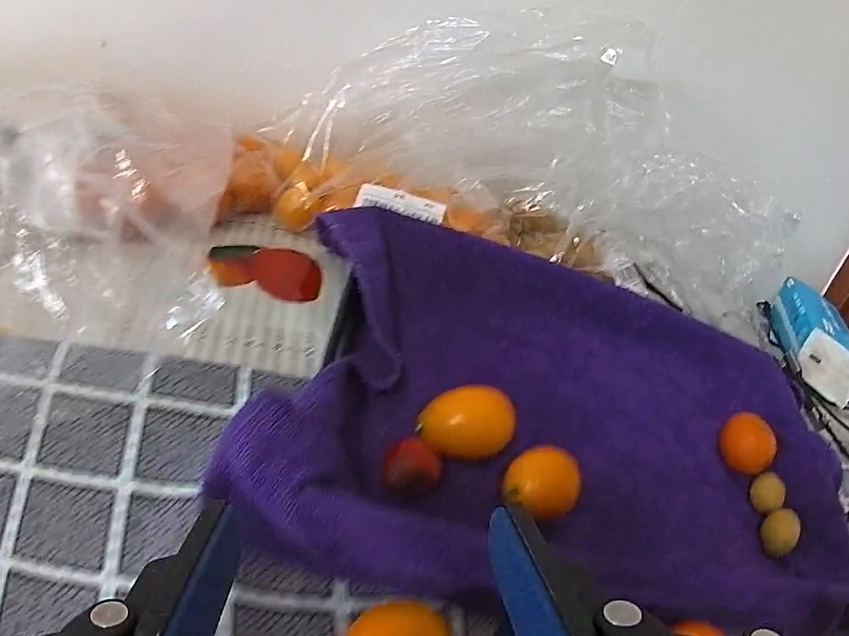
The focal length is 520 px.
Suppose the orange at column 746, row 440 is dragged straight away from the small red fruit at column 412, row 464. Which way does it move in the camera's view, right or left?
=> right
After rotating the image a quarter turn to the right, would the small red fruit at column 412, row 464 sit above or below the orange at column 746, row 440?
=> above
